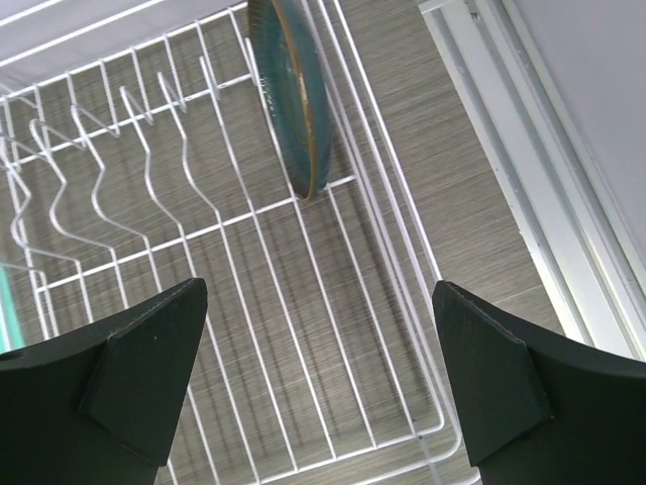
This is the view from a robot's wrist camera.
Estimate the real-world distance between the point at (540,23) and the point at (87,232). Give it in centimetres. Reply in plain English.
Measured in 3D, the distance from the point at (540,23) to the point at (87,232) is 43.5 centimetres.
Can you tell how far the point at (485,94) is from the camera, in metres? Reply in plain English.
Along the camera's viewing axis, the point at (485,94) is 0.339 metres out.
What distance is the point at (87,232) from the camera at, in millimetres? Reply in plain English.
The camera sees the point at (87,232) at a depth of 342 millimetres.
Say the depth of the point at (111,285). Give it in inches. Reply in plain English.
Along the camera's viewing axis, the point at (111,285) is 13.2 inches out.
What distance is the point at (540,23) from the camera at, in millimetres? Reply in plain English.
The z-distance from the camera to the point at (540,23) is 341 millimetres.
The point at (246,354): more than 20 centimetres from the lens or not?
Yep.
